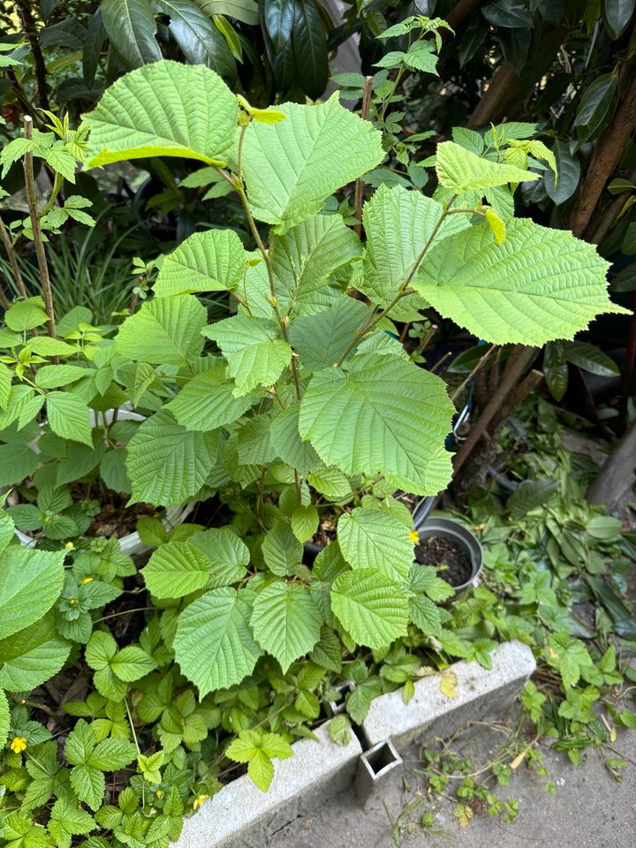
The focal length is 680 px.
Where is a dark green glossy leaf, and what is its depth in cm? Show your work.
Location: (93, 48)
Edge pixels: (87, 87), (98, 9)
Apparent size = sqrt((98 - 87)^2 + (87 - 9)^2) = 79 px
Real size ≈ 11.4 cm
Distance from the camera = focal length * real size / apparent size = 680 * 11.4 / 79 = 98.1 cm
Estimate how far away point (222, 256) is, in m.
0.649
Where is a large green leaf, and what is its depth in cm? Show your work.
Location: (516, 283)
Edge pixels: (417, 276), (606, 290)
Apparent size = sqrt((606 - 417)^2 + (290 - 276)^2) = 190 px
Real size ≈ 15.7 cm
Distance from the camera = focal length * real size / apparent size = 680 * 15.7 / 190 = 56.2 cm
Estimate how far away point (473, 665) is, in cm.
103.7
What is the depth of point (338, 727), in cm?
93.3
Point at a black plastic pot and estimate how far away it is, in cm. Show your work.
Location: (458, 540)
Edge pixels: (430, 516), (480, 570)
Apparent size = sqrt((480 - 430)^2 + (570 - 516)^2) = 74 px
Real size ≈ 13.0 cm
Distance from the camera = focal length * real size / apparent size = 680 * 13.0 / 74 = 119.5 cm
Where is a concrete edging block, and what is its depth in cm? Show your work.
Location: (446, 709)
Edge pixels: (363, 736), (534, 663)
Apparent size = sqrt((534 - 363)^2 + (736 - 663)^2) = 186 px
Real size ≈ 27.7 cm
Distance from the camera = focal length * real size / apparent size = 680 * 27.7 / 186 = 101.3 cm
